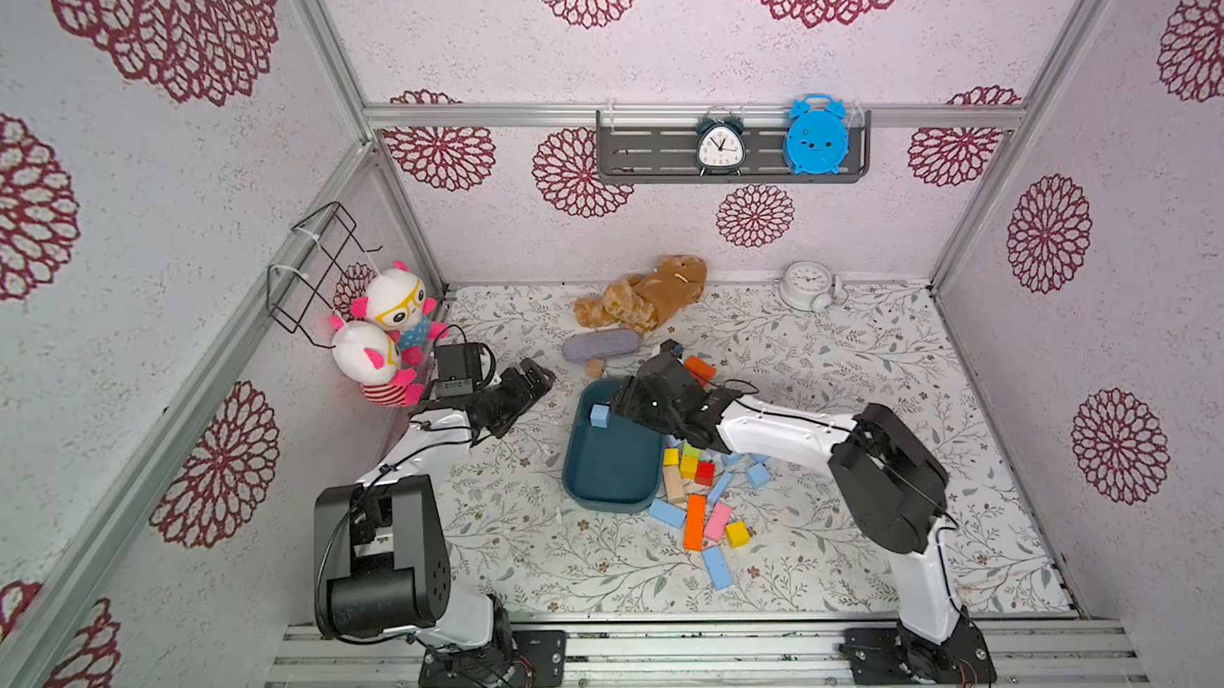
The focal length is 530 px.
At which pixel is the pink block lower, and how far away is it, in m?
(722, 514), 0.888 m
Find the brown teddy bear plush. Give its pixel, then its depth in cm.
(644, 301), 107.8 cm
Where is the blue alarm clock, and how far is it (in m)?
(817, 139), 0.916 m
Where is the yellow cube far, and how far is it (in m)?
(738, 536), 0.856 m
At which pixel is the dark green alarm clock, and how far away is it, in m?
(720, 143), 0.918 m
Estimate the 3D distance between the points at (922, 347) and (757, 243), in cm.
42.2
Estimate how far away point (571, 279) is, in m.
1.264
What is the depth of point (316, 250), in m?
0.800
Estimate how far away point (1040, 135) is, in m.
0.951
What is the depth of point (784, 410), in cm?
63.0
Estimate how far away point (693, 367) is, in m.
1.100
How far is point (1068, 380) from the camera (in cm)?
89.6
